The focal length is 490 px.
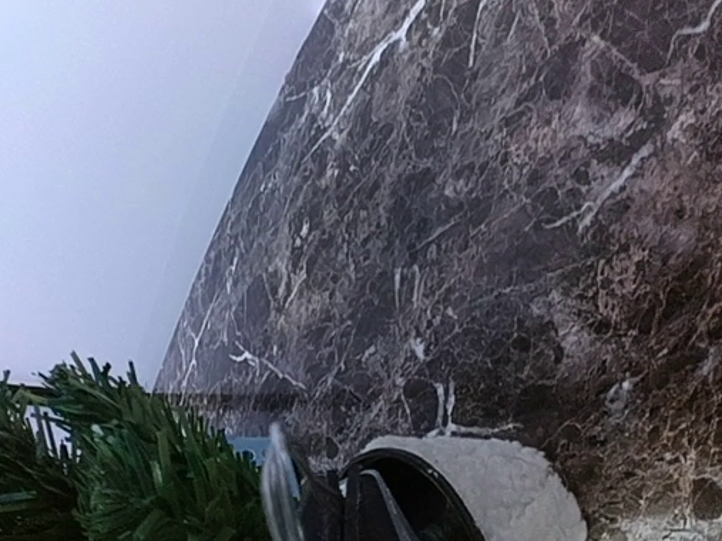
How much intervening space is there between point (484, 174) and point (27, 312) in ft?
2.35

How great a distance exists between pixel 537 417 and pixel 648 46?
16.5 cm

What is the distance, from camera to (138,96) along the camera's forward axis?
0.46 metres

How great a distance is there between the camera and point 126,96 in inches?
17.76

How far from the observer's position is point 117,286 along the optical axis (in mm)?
661

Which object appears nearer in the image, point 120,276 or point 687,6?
point 687,6

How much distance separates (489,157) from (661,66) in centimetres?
9.9

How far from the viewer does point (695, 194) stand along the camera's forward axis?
148mm

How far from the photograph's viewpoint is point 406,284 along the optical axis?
281mm

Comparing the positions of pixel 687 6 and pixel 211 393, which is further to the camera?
pixel 211 393

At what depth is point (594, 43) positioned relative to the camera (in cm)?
18.5

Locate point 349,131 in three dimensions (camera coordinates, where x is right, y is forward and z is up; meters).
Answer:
(-0.008, 0.349, 0.102)

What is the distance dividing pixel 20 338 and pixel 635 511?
33.68 inches

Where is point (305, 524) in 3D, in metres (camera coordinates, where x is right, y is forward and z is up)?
(-0.009, 0.074, -0.043)

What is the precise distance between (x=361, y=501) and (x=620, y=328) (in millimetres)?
136

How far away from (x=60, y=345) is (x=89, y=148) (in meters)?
0.41

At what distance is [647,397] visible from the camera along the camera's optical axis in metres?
0.16

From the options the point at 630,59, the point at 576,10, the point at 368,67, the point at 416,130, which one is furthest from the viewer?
the point at 368,67

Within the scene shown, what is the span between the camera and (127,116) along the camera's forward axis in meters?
0.47

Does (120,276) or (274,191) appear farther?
(120,276)

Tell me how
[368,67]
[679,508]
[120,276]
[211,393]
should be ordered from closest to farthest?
[679,508], [368,67], [211,393], [120,276]

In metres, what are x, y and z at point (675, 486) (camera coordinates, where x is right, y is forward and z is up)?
(0.115, 0.141, -0.079)

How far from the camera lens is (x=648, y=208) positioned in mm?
164
